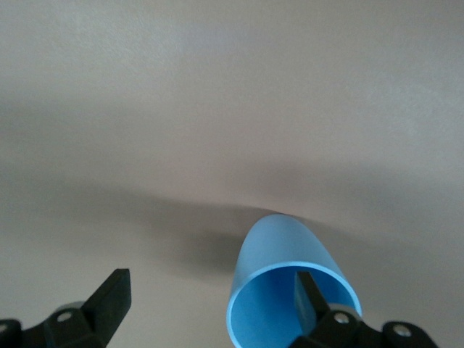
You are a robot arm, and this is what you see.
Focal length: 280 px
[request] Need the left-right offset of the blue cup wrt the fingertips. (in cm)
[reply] 4.0 right
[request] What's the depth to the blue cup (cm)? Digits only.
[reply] 18.0
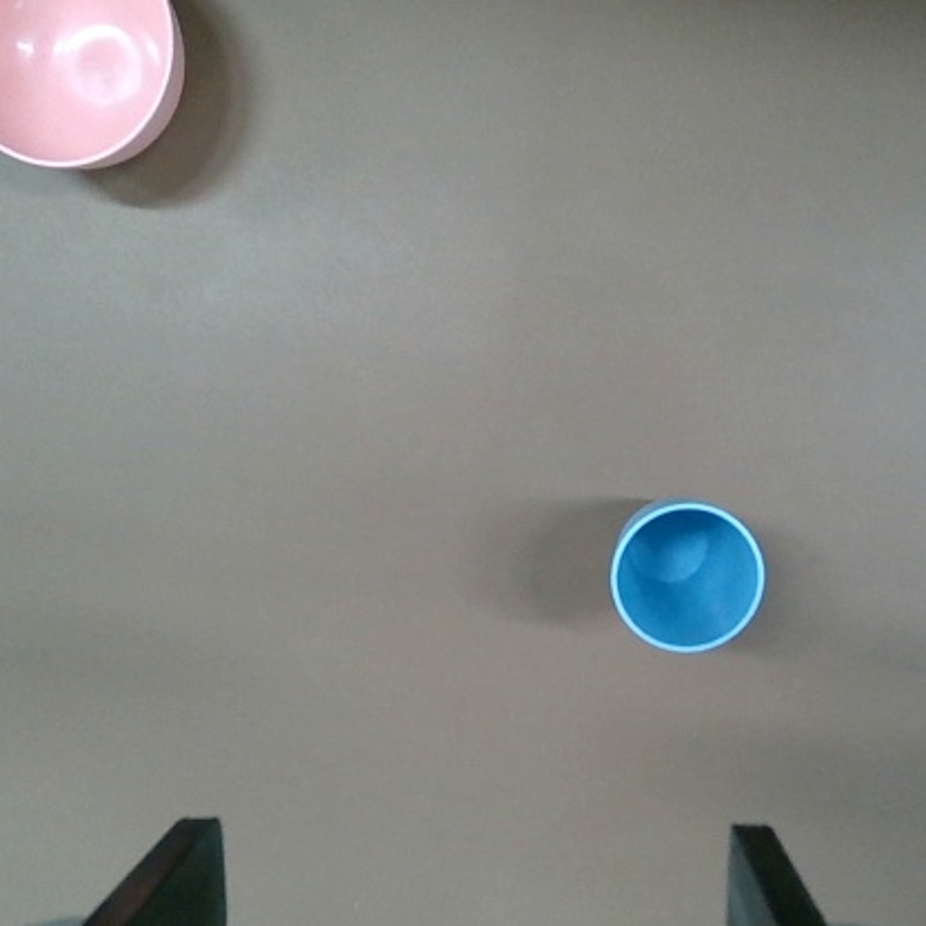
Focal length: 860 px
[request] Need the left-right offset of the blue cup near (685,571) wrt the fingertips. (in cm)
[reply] 10.6 right
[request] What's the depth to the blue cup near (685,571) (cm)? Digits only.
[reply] 54.6
